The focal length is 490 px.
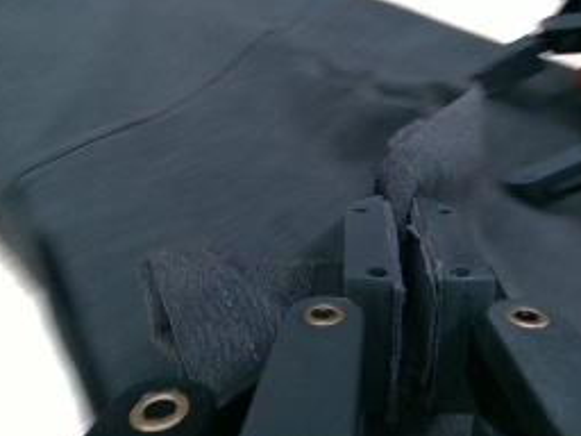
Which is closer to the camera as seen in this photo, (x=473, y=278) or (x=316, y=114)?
(x=473, y=278)

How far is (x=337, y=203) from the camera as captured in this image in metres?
0.220

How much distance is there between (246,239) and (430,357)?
131 millimetres

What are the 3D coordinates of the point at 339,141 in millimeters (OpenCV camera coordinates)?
(25, -37, 242)

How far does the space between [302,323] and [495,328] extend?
0.028 m

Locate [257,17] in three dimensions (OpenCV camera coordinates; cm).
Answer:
(-1.9, -12.1, 30.2)

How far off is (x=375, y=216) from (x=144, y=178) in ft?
0.454

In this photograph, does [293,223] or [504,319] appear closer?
[504,319]

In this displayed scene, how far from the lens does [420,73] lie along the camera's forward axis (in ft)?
0.915

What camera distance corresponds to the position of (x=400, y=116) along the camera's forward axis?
0.248 meters

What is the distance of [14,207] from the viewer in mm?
203

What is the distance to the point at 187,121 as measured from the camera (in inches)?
9.40

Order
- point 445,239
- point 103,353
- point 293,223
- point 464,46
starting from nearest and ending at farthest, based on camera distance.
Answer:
1. point 445,239
2. point 103,353
3. point 293,223
4. point 464,46

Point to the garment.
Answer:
(425, 153)

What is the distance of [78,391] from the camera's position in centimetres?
17.6

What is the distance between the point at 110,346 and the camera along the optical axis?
0.175 meters

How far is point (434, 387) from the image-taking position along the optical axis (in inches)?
3.28

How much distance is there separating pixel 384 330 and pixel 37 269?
157 mm
